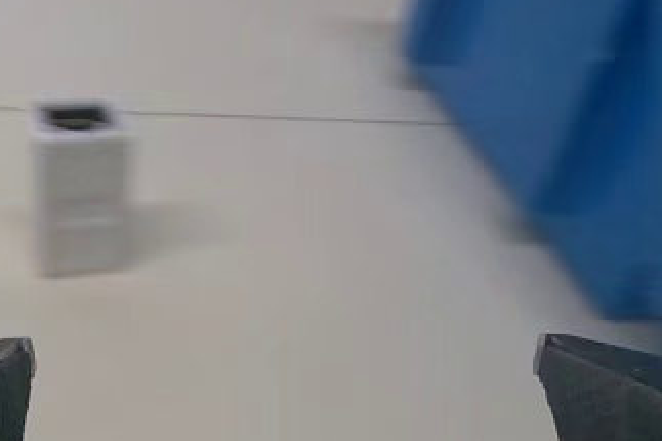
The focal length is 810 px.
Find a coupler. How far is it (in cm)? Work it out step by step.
Position in the image: (78, 183)
Opposite edges: (81, 101), (86, 273)
Size in pixels = √((86 - 81)² + (273 - 101)²) = 172 px
True size ≈ 3.8 cm
Depth = focal length · true size / size in pixels = 810 · 3.8 / 172 = 17.9 cm
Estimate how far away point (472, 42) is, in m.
0.248
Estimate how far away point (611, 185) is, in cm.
18.7
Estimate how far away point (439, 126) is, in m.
0.266
